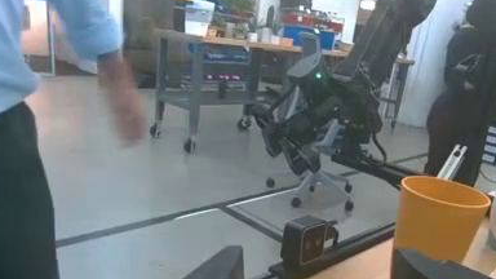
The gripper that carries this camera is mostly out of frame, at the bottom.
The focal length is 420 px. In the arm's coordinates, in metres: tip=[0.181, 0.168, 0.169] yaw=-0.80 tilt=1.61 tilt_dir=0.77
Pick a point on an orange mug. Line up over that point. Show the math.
Orange mug: pixel (443, 207)
Where the gripper would land: below the image
Error right in the image ≈ 0.153 m
Error up in the image ≈ 0.264 m
Image right, in the arm's axes = (cos(yaw), sin(yaw)) = (cos(-0.80), sin(-0.80)) = (0.697, -0.717)
Image up, in the arm's axes = (-sin(yaw), cos(yaw)) = (0.717, 0.697)
Move = error right × image right + error up × image up = 0.153 × (0.697, -0.717) + 0.264 × (0.717, 0.697) = (0.296, 0.074) m
Goal = tip + move = (0.181, 0.168) + (0.296, 0.074) = (0.477, 0.242) m
Distance to move = √(0.296² + 0.074²) = 0.305 m
Lined up before the move (within 0.02 m)? 0.305 ≥ 0.02, so no
